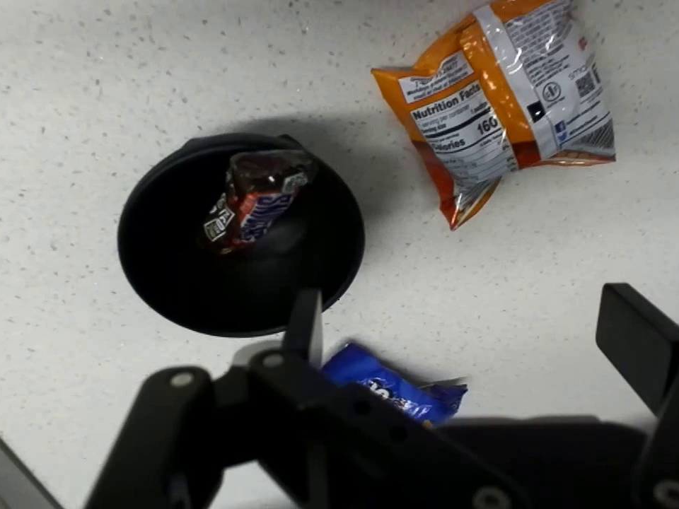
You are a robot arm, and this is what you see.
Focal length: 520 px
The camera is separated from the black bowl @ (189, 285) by 28 cm.
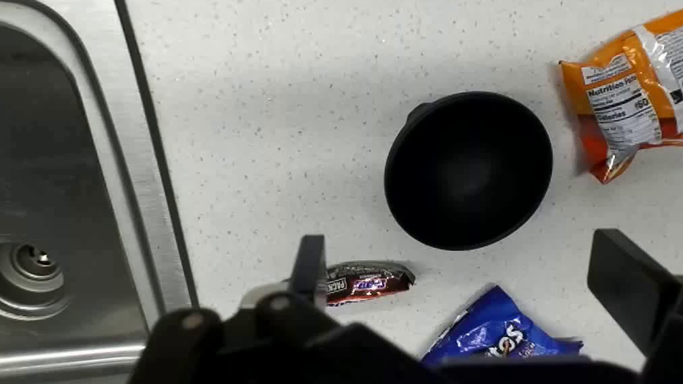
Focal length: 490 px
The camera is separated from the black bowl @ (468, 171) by 37 cm.
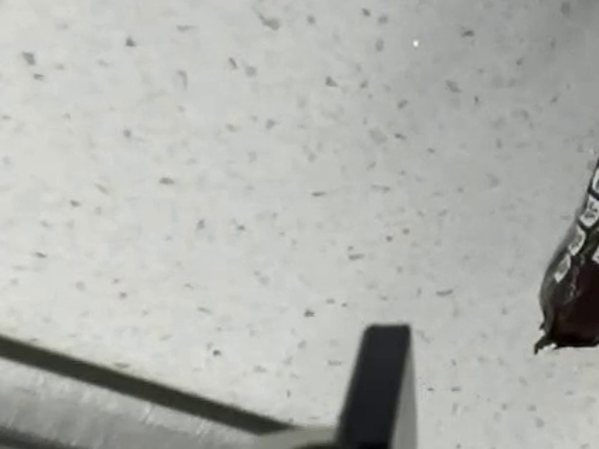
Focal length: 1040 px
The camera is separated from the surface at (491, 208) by 26 cm.
